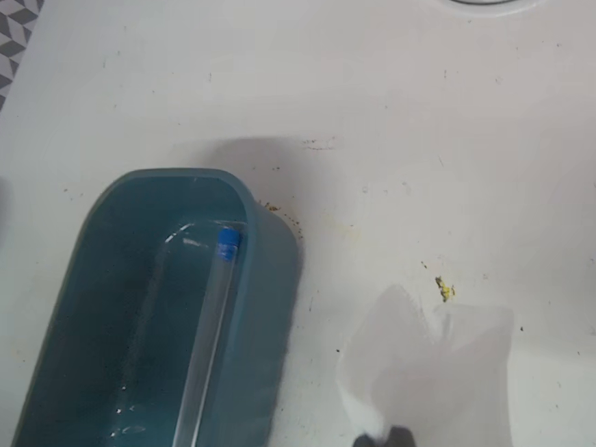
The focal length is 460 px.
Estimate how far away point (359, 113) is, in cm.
33.0
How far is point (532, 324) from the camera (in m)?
0.24
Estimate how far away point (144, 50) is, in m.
0.49
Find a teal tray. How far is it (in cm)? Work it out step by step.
Pixel: (61, 335)
Opposite edges: (37, 362), (273, 415)
Size in pixels = √((273 − 37)² + (415 − 362)²) = 242 px
Real size ≈ 16.1 cm
Distance from the camera = focal length × real size / size in pixels = 460 × 16.1 / 242 = 30.6 cm
